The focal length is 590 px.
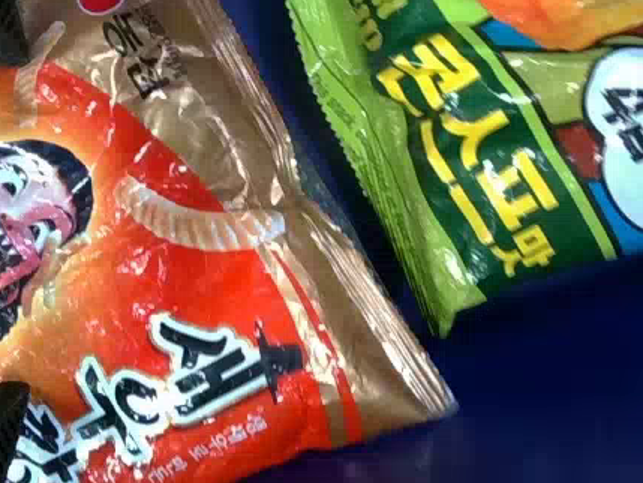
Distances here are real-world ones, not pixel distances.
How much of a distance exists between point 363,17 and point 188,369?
0.10 m

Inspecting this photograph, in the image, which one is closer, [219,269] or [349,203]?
[219,269]

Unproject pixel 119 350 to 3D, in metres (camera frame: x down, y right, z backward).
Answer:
(0.028, -0.051, -0.146)

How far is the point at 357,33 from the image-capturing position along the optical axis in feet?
0.48

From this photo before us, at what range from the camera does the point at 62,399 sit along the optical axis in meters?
0.15

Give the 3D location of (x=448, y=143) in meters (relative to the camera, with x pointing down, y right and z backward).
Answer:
(-0.024, 0.030, -0.144)

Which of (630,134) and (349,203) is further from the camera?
(349,203)

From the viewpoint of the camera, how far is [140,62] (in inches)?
5.65

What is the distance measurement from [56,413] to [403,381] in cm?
9.1

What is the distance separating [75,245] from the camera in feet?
0.48

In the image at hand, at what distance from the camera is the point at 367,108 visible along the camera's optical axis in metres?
0.16

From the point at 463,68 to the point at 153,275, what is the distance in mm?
89

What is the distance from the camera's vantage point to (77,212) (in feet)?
0.48

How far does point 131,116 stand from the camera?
5.63 inches

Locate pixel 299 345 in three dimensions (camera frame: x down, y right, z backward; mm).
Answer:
(26, -6, -149)

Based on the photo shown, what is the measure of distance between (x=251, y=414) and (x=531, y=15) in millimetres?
114

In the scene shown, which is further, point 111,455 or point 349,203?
point 349,203

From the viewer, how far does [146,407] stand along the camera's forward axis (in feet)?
0.49

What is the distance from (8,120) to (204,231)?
0.06 metres

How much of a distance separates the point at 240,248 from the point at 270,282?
0.01m

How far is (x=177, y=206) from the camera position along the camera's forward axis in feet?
0.48
